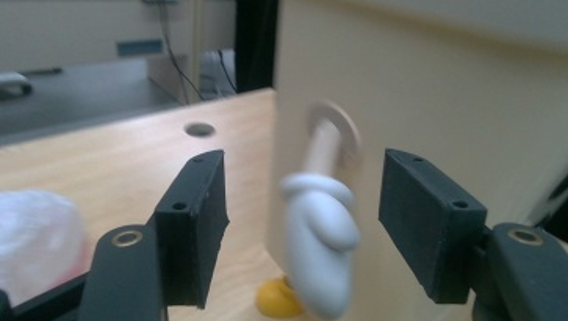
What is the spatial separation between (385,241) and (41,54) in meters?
1.48

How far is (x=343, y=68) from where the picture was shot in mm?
186

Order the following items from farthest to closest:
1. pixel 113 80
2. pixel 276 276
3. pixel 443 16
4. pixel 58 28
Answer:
pixel 113 80 > pixel 58 28 > pixel 276 276 > pixel 443 16

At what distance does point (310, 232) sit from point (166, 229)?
103mm

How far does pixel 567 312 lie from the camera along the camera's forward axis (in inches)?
1.98

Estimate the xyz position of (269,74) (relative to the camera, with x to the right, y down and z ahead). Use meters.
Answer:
(-0.065, -0.387, 1.525)

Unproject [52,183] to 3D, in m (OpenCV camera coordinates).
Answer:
(-0.281, 0.029, 0.398)

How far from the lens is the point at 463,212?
0.235 feet

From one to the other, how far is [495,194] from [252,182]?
343mm

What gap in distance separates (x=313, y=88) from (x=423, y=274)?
0.14 metres

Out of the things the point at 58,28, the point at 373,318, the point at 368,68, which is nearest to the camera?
the point at 368,68

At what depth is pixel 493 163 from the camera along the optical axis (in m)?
0.15

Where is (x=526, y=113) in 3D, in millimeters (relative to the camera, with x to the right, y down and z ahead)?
(95, -19, 137)

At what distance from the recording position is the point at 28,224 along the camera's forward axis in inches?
9.92

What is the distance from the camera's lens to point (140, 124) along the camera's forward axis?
1.778 ft

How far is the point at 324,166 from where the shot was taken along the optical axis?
19.2 centimetres

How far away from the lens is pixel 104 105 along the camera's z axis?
1690 millimetres

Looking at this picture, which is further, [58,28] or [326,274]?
[58,28]

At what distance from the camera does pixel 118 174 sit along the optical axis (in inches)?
17.02

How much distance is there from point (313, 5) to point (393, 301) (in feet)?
0.60

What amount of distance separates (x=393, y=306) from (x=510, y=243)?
0.17m

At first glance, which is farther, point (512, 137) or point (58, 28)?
point (58, 28)

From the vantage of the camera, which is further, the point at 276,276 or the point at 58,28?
the point at 58,28
